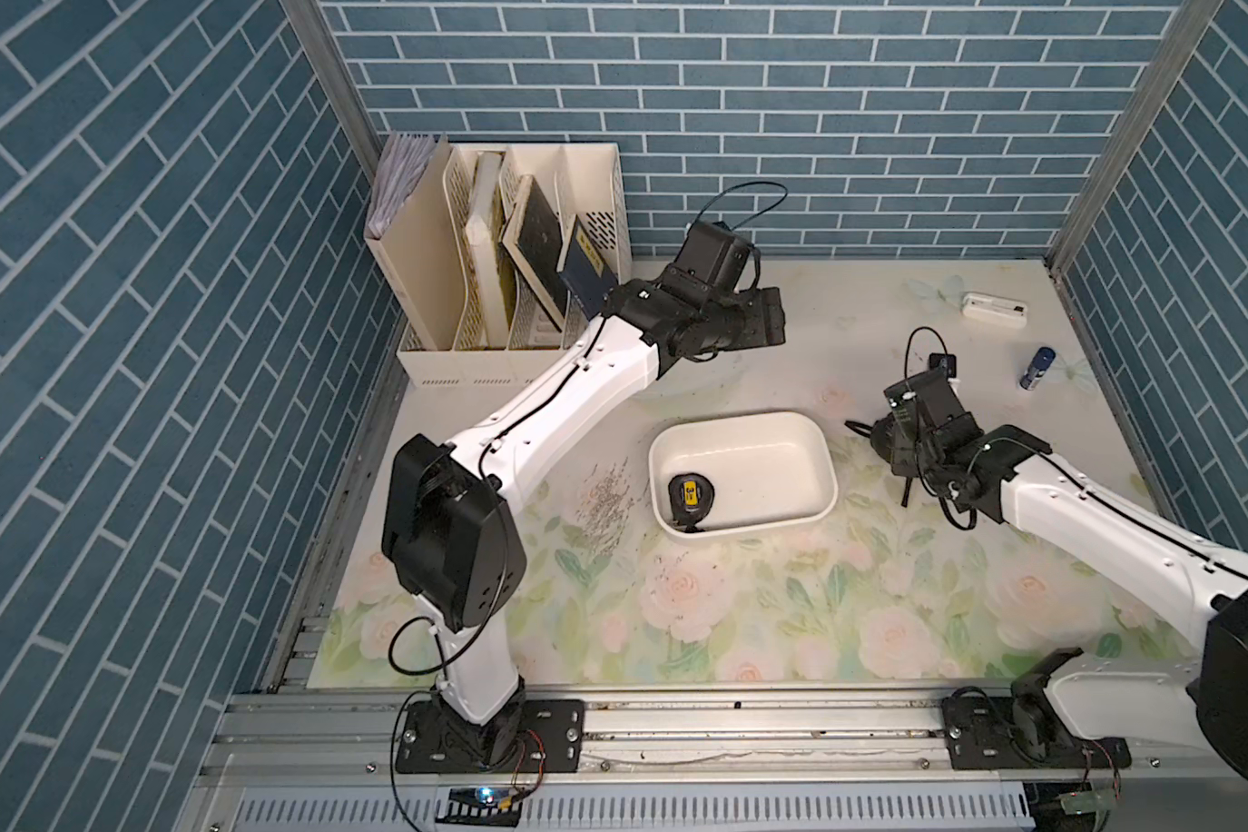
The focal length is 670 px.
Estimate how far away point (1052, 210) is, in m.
1.195
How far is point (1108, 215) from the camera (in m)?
1.140
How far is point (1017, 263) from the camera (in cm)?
125.3
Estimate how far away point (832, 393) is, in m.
1.059
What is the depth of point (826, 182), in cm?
113.7
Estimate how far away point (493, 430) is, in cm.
49.2
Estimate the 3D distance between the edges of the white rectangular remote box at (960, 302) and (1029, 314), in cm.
11.8
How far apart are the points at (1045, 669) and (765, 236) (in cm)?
78.2
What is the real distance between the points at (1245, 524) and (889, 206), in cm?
67.3
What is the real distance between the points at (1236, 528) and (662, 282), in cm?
81.1
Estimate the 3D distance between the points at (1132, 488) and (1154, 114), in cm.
55.6
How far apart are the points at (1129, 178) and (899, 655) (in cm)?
82.1
